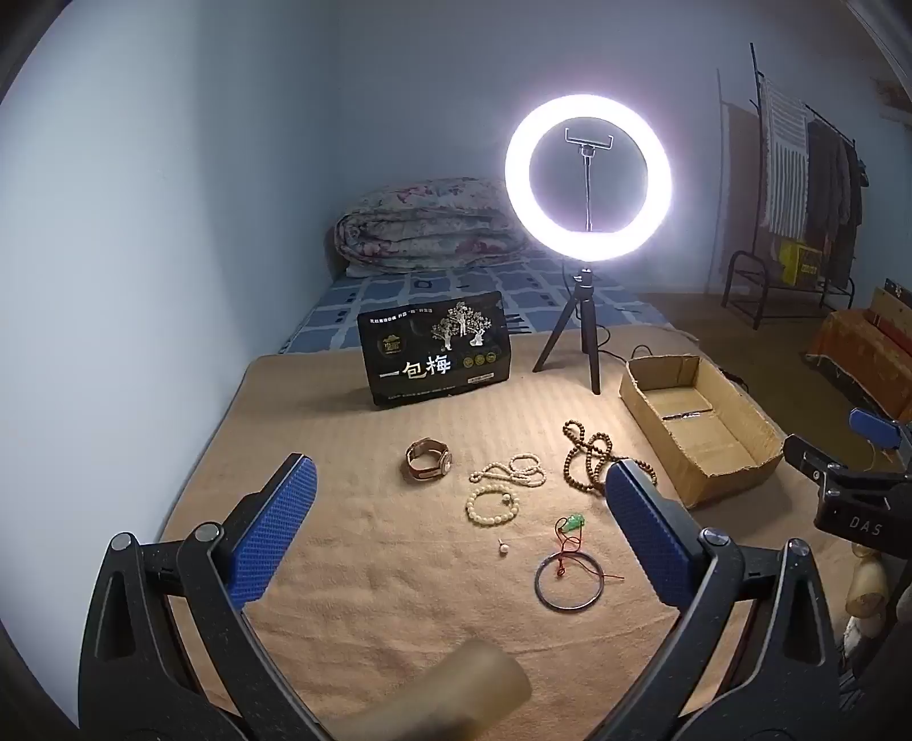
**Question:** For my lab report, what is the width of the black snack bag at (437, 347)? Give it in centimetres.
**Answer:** The black snack bag at (437, 347): about 14.5 centimetres.

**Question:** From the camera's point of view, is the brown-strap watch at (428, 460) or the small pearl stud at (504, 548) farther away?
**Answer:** the brown-strap watch

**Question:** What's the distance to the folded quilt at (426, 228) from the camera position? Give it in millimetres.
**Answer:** Depth: 1188 millimetres.

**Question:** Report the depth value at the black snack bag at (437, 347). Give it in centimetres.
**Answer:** Close to 54.8 centimetres.

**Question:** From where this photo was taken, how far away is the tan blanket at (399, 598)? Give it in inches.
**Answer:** It's roughly 11.1 inches from the lens.

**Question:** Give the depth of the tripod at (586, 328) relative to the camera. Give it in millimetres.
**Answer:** That's 555 millimetres.

